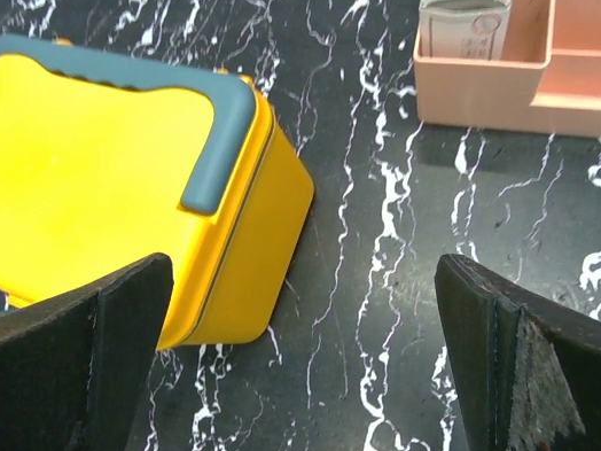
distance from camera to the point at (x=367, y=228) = 36.1 cm
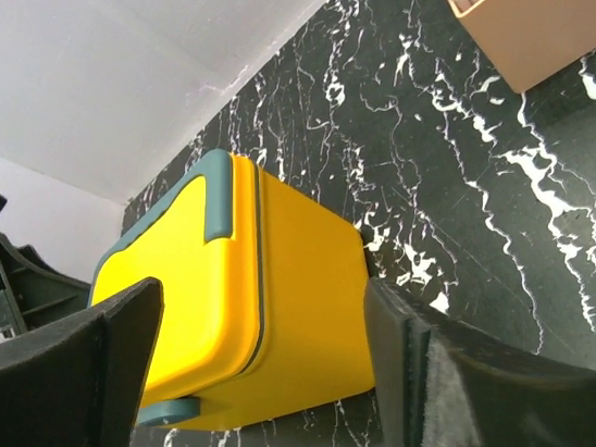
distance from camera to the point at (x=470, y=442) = 7.0 cm
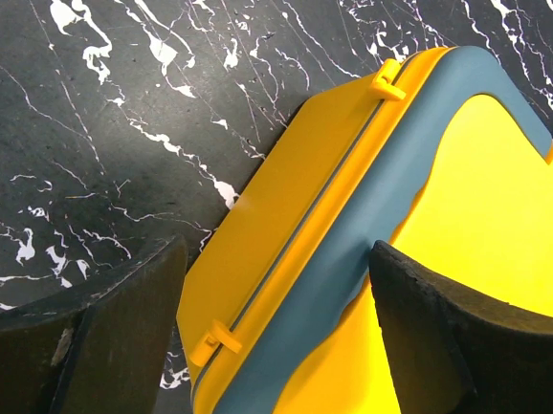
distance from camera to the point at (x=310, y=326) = 14.4 cm
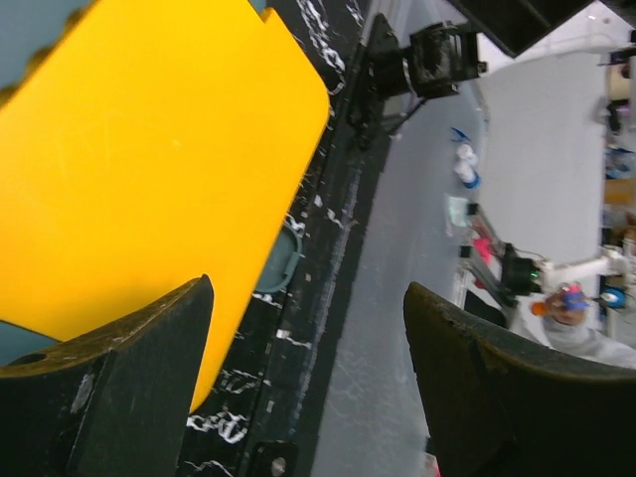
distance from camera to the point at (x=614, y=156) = 212.1 cm
